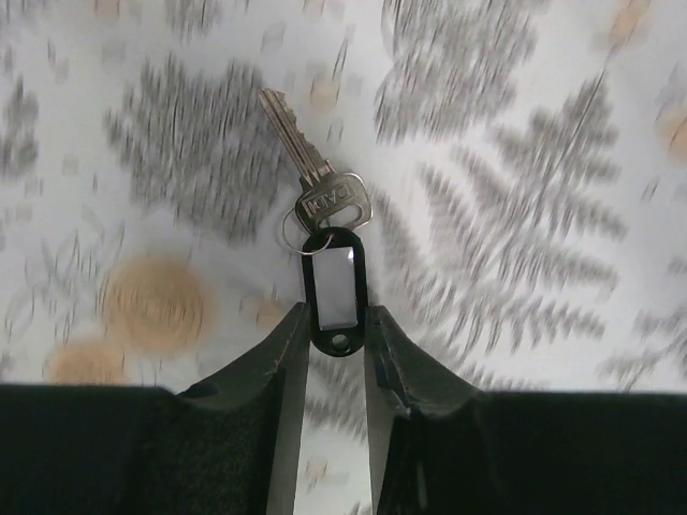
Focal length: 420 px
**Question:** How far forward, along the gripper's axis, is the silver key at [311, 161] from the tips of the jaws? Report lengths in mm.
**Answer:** about 34 millimetres

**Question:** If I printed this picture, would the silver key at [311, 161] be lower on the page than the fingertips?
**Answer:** no

